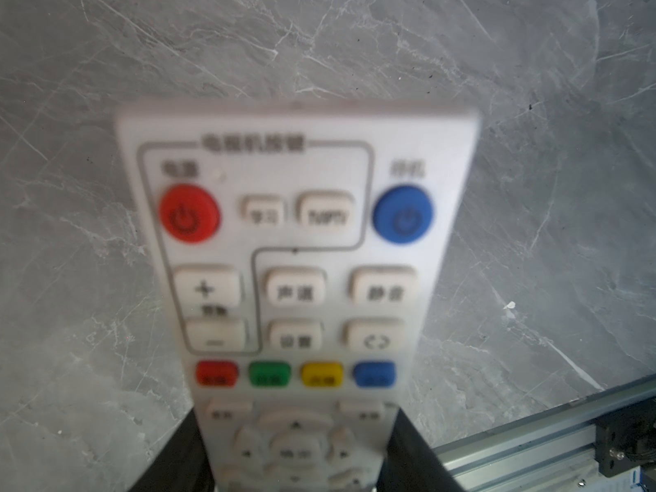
Depth to pixel (601, 370), please.
A) 294.2 cm
B) 34.9 cm
C) 71.0 cm
D) 144.5 cm
B
Pixel (554, 349) and pixel (48, 42): which one is nearer to the camera?
A) pixel (554, 349)
B) pixel (48, 42)
B
Give me the range from the camera to pixel (472, 434).
A) 30.8 cm
B) 59.2 cm
A
Find the distance between pixel (472, 434) and pixel (601, 370).
A) 24.1 cm
B) 16.7 cm
B
If you measured straight from pixel (363, 173) to pixel (554, 349) with a ruler, what would you get?
A) 73.4 cm
B) 38.0 cm
B
Hey, which is nearer the camera, pixel (363, 173) or pixel (112, 43)?
A) pixel (363, 173)
B) pixel (112, 43)
A
